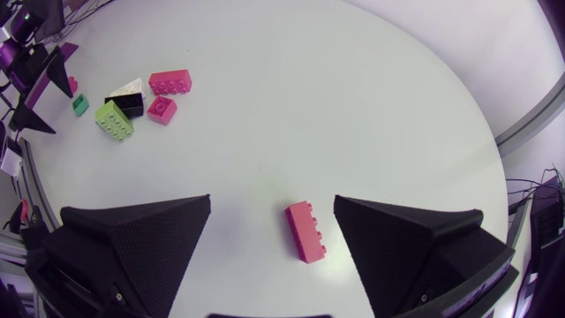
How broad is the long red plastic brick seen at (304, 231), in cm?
About 2.4cm

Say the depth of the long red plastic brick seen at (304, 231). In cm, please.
About 18.4cm

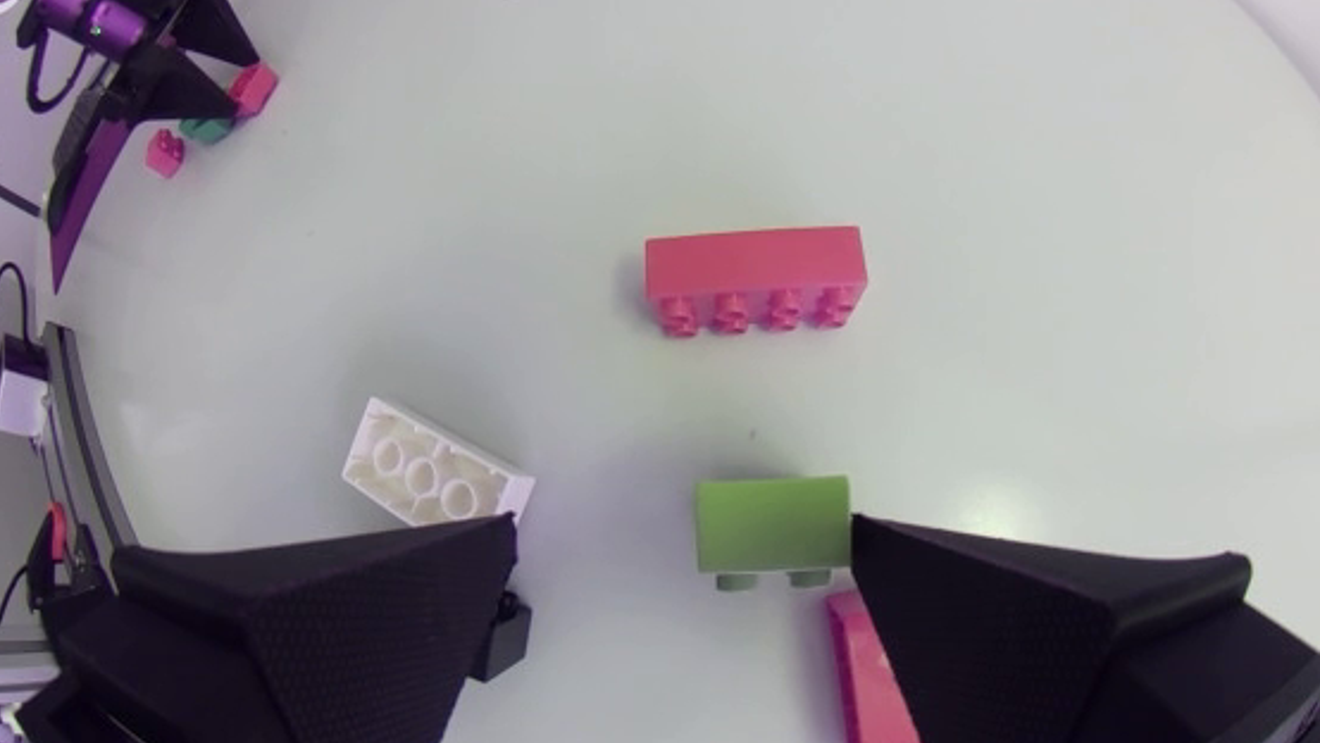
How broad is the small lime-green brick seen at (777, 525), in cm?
About 1.9cm

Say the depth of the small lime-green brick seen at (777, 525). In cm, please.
About 10.6cm

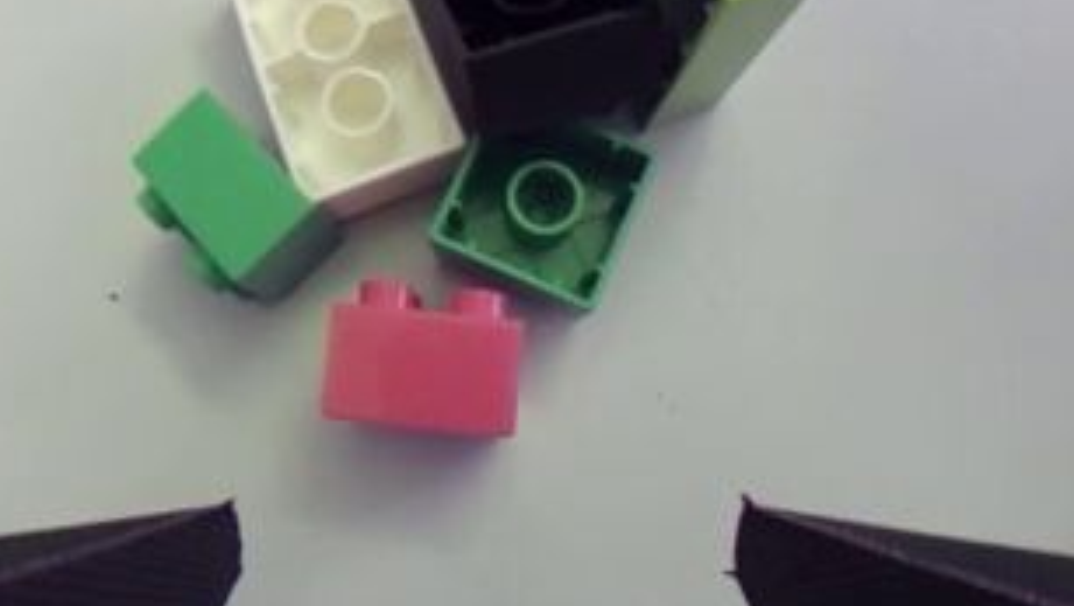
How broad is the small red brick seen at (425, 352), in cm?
About 2.0cm

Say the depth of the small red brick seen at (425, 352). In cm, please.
About 12.7cm

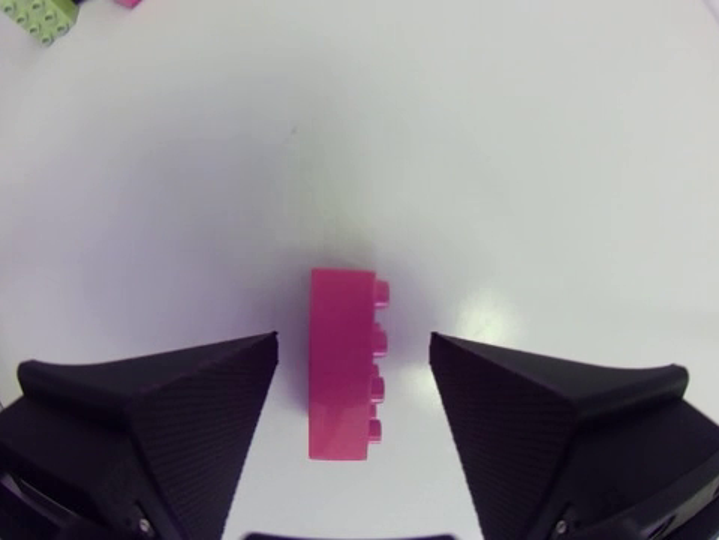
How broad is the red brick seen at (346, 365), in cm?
About 2.1cm

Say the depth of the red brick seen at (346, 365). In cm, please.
About 9.8cm

